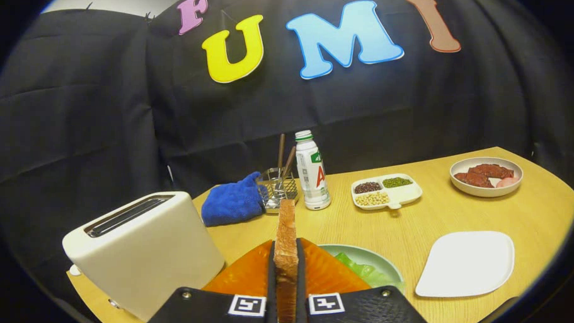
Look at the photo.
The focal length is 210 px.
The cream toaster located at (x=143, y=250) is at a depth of 0.174 m.
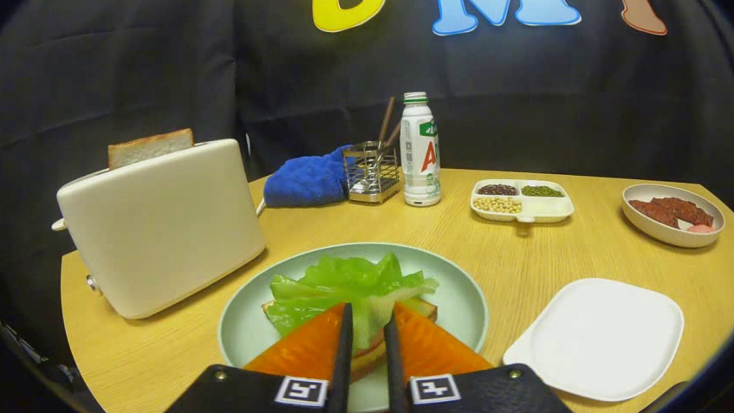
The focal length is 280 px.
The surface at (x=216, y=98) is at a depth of 1.000 m.
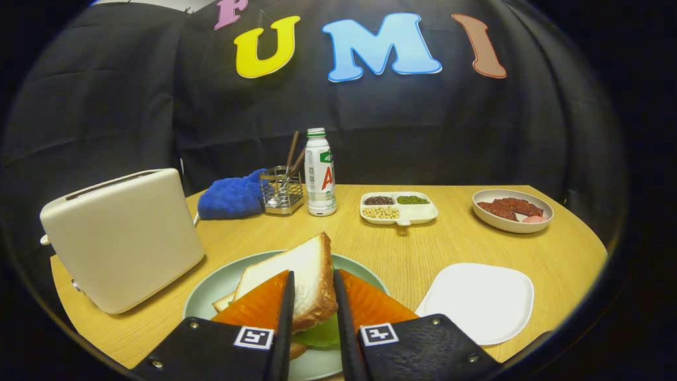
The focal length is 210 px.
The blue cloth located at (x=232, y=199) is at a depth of 0.452 m.
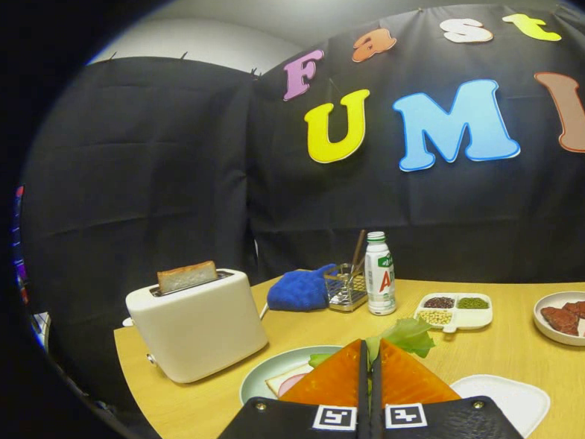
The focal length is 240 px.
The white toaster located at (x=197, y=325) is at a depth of 0.325 m.
